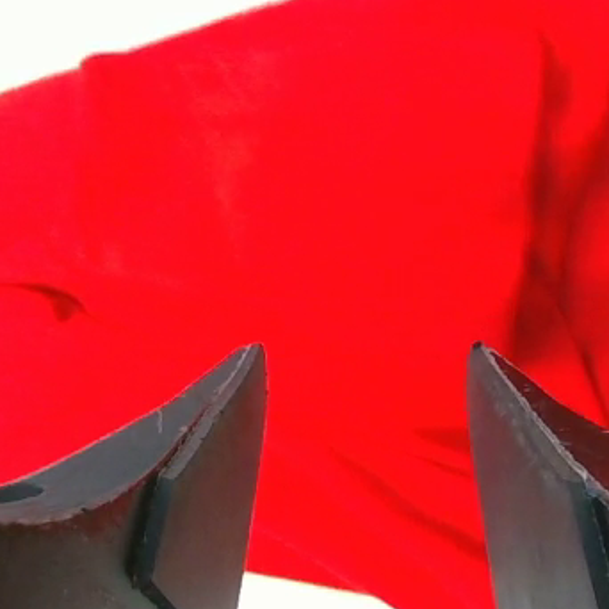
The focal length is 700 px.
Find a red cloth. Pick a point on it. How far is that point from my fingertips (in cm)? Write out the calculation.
Where the fingertips would meet: pixel (363, 364), depth ≈ 14.9 cm
Red cloth: pixel (520, 143), depth ≈ 18.3 cm
Forward = object depth − fingertip depth = 18.3 − 14.9 = 3.4 cm
Right of the fingertips ≈ 4.1 cm
Down from the fingertips ≈ -5.4 cm
Distance = √(forward² + right² + down²) = √(3.4² + 4.1² + (-5.4)²) = 7.6 cm
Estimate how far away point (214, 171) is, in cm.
23.6
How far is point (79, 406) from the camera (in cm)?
30.1
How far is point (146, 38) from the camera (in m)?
0.250
